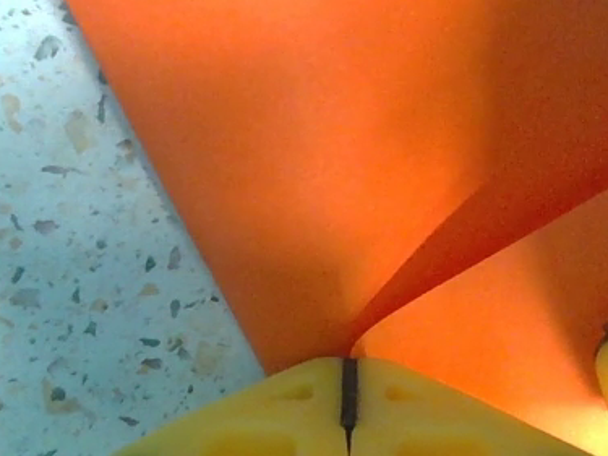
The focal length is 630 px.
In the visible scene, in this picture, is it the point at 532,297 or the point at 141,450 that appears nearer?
the point at 141,450

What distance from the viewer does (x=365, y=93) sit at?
87 millimetres

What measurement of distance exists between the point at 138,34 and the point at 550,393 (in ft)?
0.267

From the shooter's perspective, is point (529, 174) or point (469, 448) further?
point (529, 174)

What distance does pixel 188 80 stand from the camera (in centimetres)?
8.3

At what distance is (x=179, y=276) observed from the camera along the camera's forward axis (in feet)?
0.295

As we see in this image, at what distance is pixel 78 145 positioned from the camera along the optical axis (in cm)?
8.4

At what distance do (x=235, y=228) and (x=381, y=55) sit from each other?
31 mm

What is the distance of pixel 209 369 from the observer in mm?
94

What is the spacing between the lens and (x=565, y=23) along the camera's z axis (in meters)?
0.090

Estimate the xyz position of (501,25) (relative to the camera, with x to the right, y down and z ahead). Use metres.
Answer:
(0.029, -0.030, 0.088)

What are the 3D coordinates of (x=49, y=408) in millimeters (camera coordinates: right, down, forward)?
(-35, 24, 91)

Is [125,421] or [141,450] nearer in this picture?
[141,450]

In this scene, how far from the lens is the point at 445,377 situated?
9.7 cm

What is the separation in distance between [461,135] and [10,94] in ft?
0.201

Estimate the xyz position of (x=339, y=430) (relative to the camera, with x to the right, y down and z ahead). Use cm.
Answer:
(0.4, 2.2, 7.1)

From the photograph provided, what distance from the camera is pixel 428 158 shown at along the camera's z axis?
91 millimetres

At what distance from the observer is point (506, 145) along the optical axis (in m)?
0.092

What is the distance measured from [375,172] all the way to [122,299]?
0.039 metres

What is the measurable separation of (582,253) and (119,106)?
0.072 m
